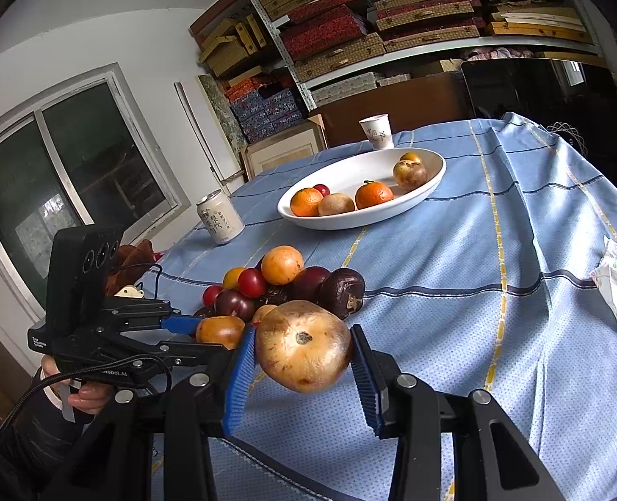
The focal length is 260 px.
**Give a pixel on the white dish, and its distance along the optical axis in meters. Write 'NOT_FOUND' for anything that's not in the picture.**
377,212, 0.266 meters

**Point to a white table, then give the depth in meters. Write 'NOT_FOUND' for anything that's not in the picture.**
NOT_FOUND

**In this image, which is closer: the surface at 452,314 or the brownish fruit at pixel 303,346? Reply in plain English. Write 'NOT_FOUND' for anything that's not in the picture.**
Checking the surface at 452,314 against the brownish fruit at pixel 303,346, the one with less depth is the brownish fruit at pixel 303,346.

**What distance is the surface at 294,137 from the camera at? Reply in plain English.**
The surface at 294,137 appears at a camera distance of 1.502 meters.

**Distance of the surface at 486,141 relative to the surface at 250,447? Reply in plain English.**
The direct distance between the surface at 250,447 and the surface at 486,141 works out to 0.591 meters.

